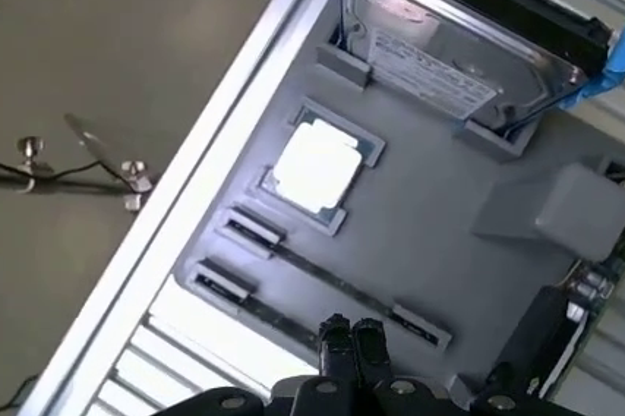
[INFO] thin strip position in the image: column 331, row 277
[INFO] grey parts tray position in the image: column 454, row 207
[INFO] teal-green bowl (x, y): Teal-green bowl not visible.
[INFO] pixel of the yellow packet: Not in frame.
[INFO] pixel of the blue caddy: No blue caddy in view.
